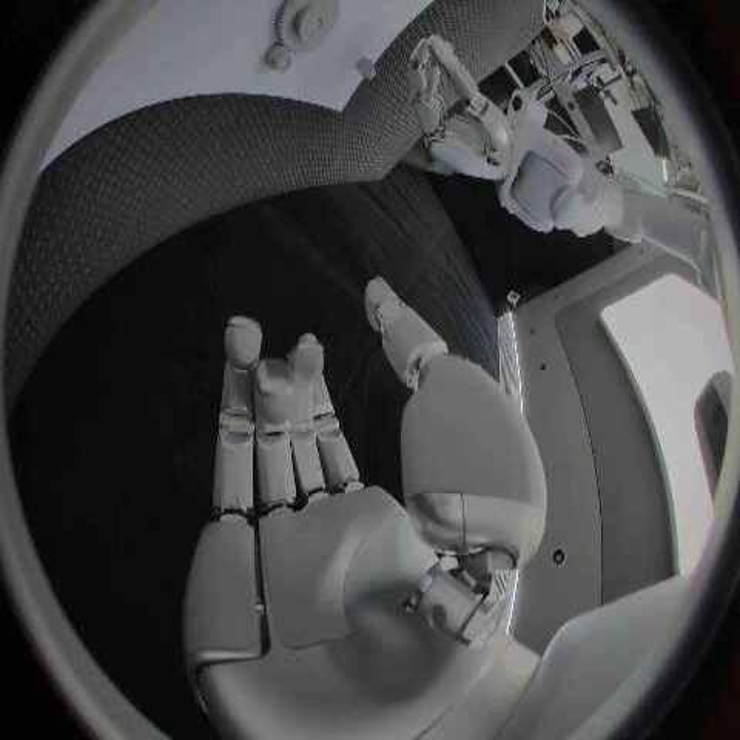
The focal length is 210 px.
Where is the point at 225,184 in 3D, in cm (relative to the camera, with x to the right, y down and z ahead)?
(-18.4, -19.7, 19.9)

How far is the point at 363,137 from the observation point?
0.344 meters

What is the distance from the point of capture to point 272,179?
26.9cm

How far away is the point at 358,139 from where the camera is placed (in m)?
0.340

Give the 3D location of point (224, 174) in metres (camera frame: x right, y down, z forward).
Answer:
(-0.177, -0.197, 0.184)

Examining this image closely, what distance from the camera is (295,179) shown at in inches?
12.58

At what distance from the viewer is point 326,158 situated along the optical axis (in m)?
0.328

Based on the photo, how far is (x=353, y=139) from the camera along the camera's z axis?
330 millimetres

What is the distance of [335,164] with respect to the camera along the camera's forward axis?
1.224ft

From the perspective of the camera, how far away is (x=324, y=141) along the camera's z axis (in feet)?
0.913

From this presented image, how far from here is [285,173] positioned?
28.3 cm
